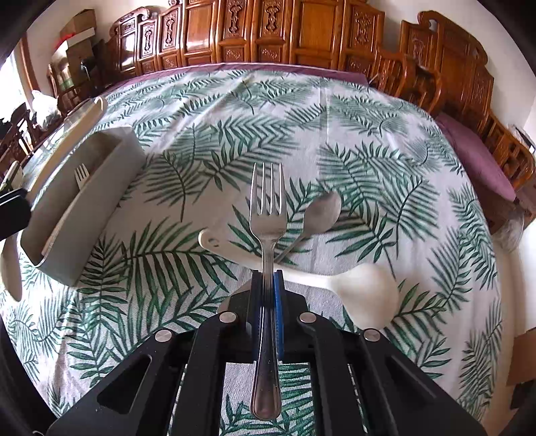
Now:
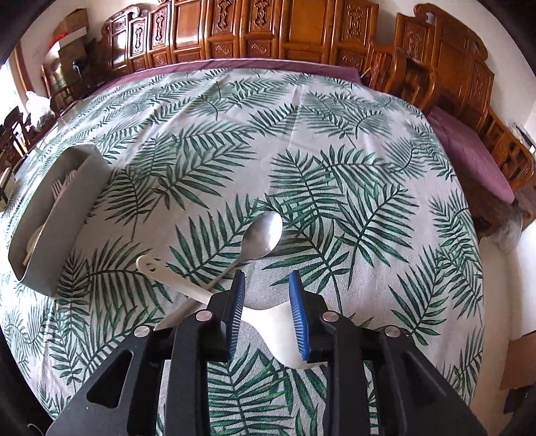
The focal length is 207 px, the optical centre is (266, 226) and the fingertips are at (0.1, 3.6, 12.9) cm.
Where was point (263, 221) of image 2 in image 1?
[322, 200]
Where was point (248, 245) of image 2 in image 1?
[314, 220]
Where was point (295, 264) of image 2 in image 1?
[353, 238]
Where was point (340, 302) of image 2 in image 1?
[393, 270]
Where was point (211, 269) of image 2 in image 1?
[277, 244]
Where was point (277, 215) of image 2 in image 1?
[335, 195]
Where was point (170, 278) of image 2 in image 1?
[235, 254]
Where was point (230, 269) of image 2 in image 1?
[296, 243]
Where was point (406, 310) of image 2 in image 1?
[442, 278]
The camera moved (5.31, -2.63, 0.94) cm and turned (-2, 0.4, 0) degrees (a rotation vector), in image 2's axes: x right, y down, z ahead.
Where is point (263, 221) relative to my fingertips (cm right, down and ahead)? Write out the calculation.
Match in image 1: (322, 200)
Lens distortion: small
With the camera's turn undone = (322, 200) rotated by (2, -0.4, 0) degrees = (321, 193)
Shift in x = 321 - 263 = 58 px
Pixels from centre = 321 - 266 = 55 px
Depth = (focal length × move right - pixels from centre × move ahead) / shift = (207 × 5.31 - 55 × 0.94) / 58 = (1099.17 - 51.7) / 58 = 1047.47 / 58 = 18.1 cm
Right of the camera = (x - centre x) × depth / focal length = (263 - 266) × 18.1 / 207 = -0.3 cm
Down from the camera = (y - centre y) × depth / focal length = (221 - 226) × 18.1 / 207 = -0.4 cm
Offset = (right, down, depth) - fingertips = (-0.3, -0.4, 18.1) - (0.1, 3.6, 12.9) = (-0.4, -4.0, 5.2) cm
Is that point where the fingertips would close? no
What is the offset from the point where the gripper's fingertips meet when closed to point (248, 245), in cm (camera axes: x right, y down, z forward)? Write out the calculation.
Match in image 1: (314, 220)
Lens distortion: small
With the camera's turn undone = (314, 220) rotated by (2, -0.4, 0) degrees = (313, 213)
Shift in x = 313 - 248 = 65 px
Pixels from centre = 313 - 266 = 47 px
Depth = (focal length × move right - pixels from centre × move ahead) / shift = (207 × 5.31 - 47 × 0.94) / 65 = (1099.17 - 44.18) / 65 = 1054.99 / 65 = 16.2 cm
Right of the camera = (x - centre x) × depth / focal length = (248 - 266) × 16.2 / 207 = -1.4 cm
Down from the camera = (y - centre y) × depth / focal length = (245 - 226) × 16.2 / 207 = 1.5 cm
Offset = (right, down, depth) - fingertips = (-1.4, 1.5, 16.2) - (0.1, 3.6, 12.9) = (-1.5, -2.1, 3.3) cm
Is that point where the fingertips would close? no
